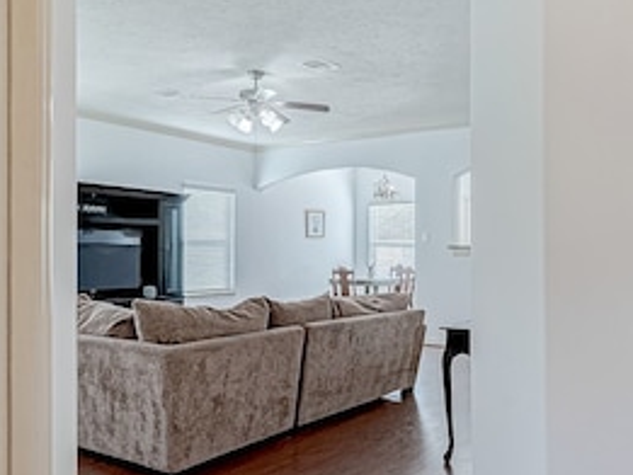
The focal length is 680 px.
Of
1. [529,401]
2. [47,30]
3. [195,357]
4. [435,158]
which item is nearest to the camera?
[47,30]

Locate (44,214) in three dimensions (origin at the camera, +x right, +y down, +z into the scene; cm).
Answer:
(-67, -6, 178)

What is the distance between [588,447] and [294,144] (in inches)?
281

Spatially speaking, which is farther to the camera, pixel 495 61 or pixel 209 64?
pixel 209 64

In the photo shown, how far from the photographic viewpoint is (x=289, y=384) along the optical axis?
3.97 metres

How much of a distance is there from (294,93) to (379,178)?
4.87 meters

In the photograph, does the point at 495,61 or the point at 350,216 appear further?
the point at 350,216

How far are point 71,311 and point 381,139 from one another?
6.40m

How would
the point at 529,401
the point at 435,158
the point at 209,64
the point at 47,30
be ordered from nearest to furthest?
the point at 47,30 → the point at 529,401 → the point at 209,64 → the point at 435,158

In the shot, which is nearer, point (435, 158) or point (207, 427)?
point (207, 427)

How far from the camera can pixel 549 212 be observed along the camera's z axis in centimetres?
207

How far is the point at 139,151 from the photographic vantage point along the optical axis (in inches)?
303

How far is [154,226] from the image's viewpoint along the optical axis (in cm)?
758

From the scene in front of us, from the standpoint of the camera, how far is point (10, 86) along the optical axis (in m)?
1.76

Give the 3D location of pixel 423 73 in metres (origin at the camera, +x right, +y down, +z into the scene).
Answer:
(0.91, -1.36, 5.53)

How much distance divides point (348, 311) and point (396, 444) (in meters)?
0.95

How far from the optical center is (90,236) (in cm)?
687

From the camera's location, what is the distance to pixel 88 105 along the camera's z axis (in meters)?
6.87

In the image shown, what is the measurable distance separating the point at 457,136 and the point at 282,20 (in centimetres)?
371

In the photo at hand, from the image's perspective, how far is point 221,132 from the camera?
8311mm

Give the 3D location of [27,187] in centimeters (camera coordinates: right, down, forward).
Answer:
(-70, -12, 176)

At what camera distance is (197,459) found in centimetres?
349

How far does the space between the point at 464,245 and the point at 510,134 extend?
204 inches
